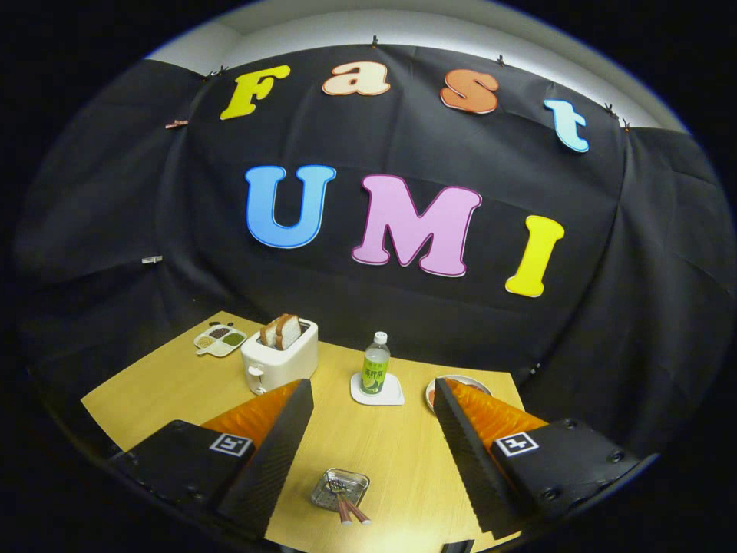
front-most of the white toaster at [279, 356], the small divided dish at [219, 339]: the white toaster
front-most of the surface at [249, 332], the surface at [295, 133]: the surface at [295, 133]
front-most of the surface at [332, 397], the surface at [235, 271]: the surface at [332, 397]
